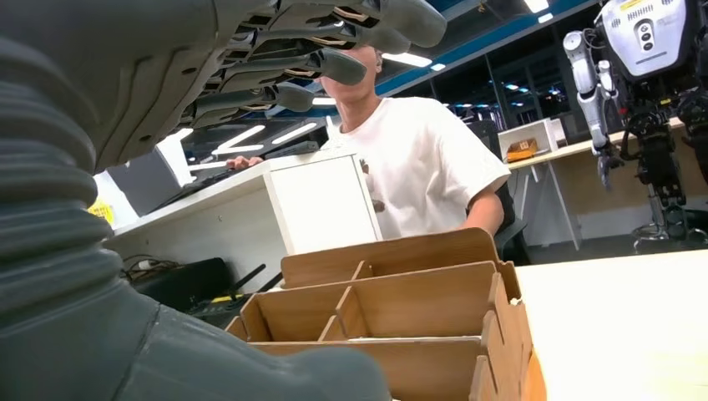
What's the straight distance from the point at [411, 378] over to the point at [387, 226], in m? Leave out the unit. 0.718
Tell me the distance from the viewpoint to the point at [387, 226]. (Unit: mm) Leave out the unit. 891
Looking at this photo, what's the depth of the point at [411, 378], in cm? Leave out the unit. 17.5
